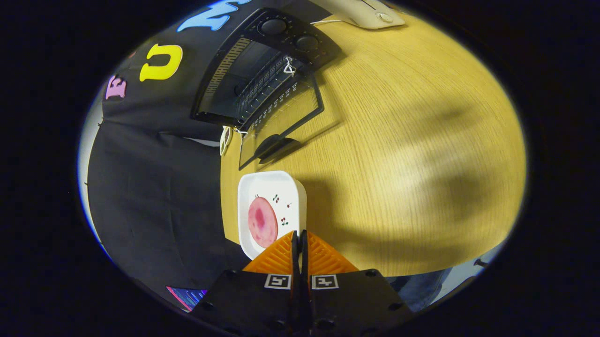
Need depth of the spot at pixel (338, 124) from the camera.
7.9 in
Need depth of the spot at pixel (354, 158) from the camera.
7.2 in
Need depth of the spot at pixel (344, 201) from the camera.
7.4 in
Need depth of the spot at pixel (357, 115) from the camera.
7.0 in
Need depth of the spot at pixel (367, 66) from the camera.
6.2 in
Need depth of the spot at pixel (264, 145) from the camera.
9.8 in
